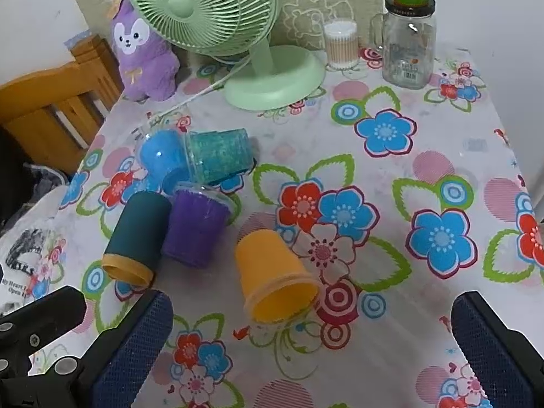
Is the turquoise cup at 220,149 wider than 200mm in width?
no
With respect to the image's vertical axis, is the purple cup at 195,226 displaced down or up from the turquoise cup at 220,149?
down
Is the width of the orange cup at 272,275 smaller than 40mm?
no
Which direction, right or left, would a robot push the orange cup at 272,275 to get it to the blue cup at 160,154?
left
Imagine sliding the orange cup at 272,275 to where the turquoise cup at 220,149 is: how far left/right, up/down and forward/back does it go, by the camera's axes? Use millimeters.
left by 78mm; up by 124mm; forward by 123mm
To place the orange cup at 272,275 at the blue cup at 160,154, would a person move it down or up in the picture?
up
